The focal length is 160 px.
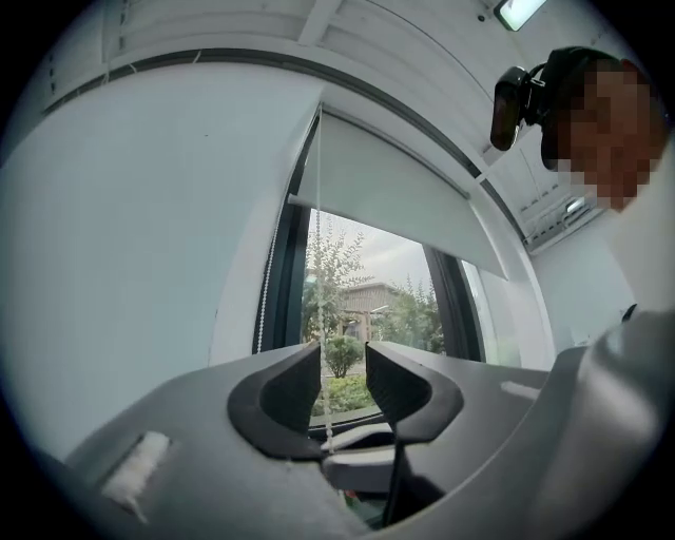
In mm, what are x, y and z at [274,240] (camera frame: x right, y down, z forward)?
(-137, -59, 327)

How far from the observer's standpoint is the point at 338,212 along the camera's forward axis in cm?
42.0

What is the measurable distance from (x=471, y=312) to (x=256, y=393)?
2.445ft

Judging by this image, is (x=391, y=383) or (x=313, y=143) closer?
(x=391, y=383)

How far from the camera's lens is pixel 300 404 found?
74 mm

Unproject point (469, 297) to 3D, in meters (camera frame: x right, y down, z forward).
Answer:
(0.544, 0.124, 0.544)

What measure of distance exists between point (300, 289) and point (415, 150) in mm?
1228

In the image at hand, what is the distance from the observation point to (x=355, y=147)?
645mm

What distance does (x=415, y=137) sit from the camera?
0.86 metres

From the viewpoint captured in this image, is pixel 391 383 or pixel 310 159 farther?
pixel 310 159

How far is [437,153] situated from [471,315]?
117.4cm

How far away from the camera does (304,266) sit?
0.38 meters

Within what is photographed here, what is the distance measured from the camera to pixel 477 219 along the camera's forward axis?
108.1 centimetres

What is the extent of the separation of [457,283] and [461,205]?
82.1 cm

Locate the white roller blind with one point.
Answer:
[407, 200]

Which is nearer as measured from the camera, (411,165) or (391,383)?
(391,383)

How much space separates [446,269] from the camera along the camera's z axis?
63.0cm

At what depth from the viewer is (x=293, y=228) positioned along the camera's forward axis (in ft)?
1.31
